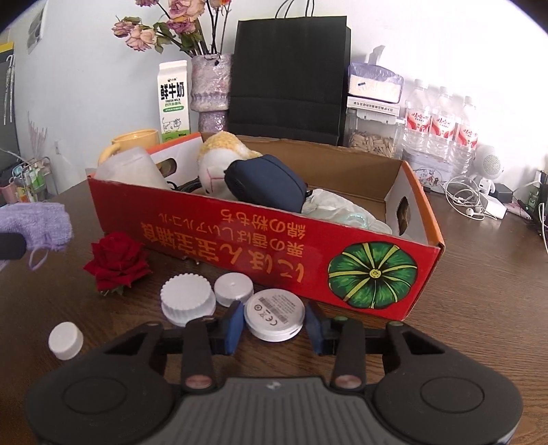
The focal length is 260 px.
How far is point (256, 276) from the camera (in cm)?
19.5
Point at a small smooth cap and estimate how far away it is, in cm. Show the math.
Position in the image: (234, 289)
Edges: (214, 293), (252, 283)
Apparent size = sqrt((252 - 214)^2 + (293 - 283)^2) = 39 px
Real size ≈ 2.9 cm
Depth = focal length * real size / apparent size = 260 * 2.9 / 39 = 19.3 cm
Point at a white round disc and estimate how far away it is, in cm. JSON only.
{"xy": [275, 318], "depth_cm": 14.7}
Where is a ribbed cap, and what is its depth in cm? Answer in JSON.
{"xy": [187, 299], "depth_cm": 16.4}
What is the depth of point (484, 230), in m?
0.314
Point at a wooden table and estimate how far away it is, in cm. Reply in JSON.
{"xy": [480, 291], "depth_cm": 20.0}
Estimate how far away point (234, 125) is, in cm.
54.1
